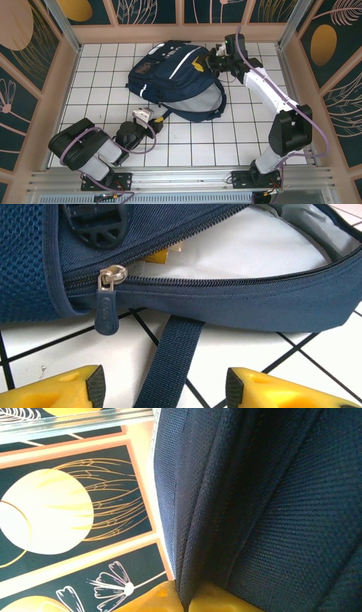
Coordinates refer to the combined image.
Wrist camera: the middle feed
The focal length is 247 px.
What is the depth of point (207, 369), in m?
0.180
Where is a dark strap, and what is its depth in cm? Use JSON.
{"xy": [175, 356], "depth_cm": 16.6}
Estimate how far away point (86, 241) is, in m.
0.135
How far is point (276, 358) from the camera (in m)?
0.194
